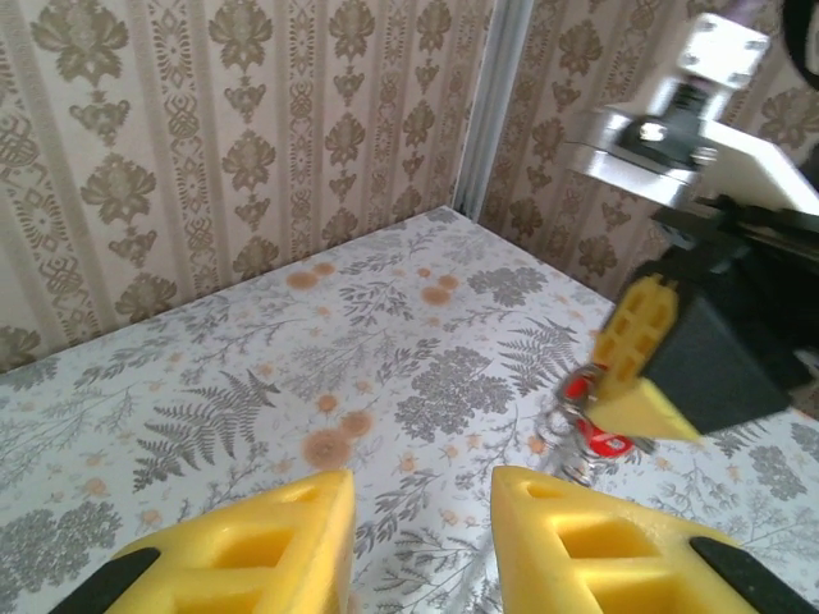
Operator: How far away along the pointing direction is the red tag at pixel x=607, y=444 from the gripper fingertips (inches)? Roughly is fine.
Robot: 4 inches.
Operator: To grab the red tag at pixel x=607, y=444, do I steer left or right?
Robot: Right.
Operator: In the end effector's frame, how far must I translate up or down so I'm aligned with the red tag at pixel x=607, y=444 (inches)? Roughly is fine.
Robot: Down: 3 inches.
